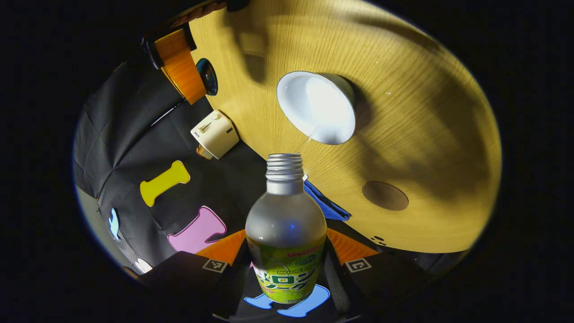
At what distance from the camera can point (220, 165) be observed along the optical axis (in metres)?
0.61

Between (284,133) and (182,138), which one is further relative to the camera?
(182,138)

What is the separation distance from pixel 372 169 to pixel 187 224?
66.3cm

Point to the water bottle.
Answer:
[285,233]

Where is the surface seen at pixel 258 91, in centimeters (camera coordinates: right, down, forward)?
(-5.9, -18.2, 27.3)

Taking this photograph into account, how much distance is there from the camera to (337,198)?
42.5cm

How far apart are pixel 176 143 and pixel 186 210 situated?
1.373 ft

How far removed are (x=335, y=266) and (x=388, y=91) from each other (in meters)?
0.19

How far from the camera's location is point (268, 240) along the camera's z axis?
0.09 meters

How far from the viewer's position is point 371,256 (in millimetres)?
67

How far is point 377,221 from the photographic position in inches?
13.83

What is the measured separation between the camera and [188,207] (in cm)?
48.2

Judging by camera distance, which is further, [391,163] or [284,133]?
[284,133]

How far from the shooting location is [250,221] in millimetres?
97

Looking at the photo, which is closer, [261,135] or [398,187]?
[398,187]

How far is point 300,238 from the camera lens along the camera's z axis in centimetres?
8.4

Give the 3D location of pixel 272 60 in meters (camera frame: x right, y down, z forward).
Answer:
(-0.020, -0.185, 0.168)

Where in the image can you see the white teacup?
(316, 107)

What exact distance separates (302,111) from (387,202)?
0.29 m
